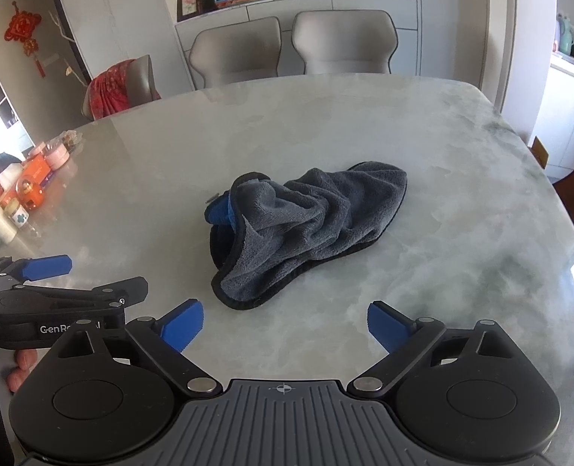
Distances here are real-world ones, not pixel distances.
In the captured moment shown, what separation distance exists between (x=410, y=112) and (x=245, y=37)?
931 millimetres

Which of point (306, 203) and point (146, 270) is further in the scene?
point (146, 270)

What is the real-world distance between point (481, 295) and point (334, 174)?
0.755ft

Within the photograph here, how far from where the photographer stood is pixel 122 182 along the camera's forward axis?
1.581 feet

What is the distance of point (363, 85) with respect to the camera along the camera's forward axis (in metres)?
0.58

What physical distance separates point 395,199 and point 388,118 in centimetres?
24.2

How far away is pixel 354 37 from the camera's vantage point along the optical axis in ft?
3.12

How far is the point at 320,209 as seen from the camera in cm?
27.5

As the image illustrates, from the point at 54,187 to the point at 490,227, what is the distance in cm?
94.8

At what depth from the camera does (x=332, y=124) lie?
478 millimetres

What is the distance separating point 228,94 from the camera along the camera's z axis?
66.7 cm

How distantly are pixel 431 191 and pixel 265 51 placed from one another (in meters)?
1.05

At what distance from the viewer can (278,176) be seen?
1.318 feet

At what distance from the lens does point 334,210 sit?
0.29 metres

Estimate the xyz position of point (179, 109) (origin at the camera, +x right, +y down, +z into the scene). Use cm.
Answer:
(-28.7, -33.2, 66.5)

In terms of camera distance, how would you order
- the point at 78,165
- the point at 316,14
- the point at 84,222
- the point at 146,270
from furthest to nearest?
the point at 316,14, the point at 78,165, the point at 84,222, the point at 146,270

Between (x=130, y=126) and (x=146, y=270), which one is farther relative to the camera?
(x=130, y=126)

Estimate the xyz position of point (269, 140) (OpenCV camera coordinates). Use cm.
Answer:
(-3.1, -16.1, 47.1)

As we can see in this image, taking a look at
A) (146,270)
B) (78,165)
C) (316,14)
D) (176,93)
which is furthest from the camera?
(176,93)

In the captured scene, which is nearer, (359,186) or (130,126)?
(359,186)

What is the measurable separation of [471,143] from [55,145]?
3.633ft

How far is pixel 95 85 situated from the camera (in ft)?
3.27

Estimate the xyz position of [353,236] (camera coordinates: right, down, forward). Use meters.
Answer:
(0.068, 0.003, 0.282)
